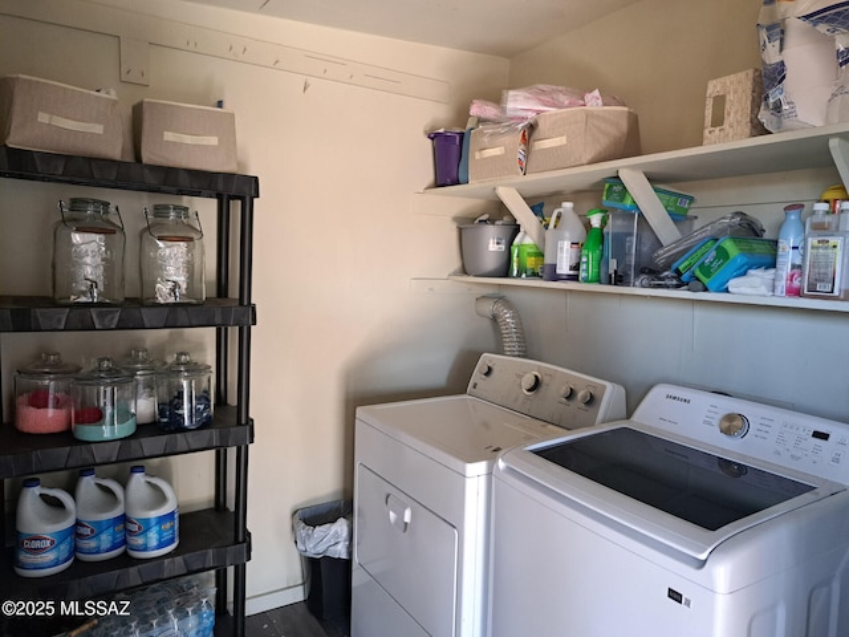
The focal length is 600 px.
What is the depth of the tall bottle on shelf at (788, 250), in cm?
135.7
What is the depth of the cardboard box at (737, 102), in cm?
140.1
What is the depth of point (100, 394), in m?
1.661
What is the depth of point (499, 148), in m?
2.051
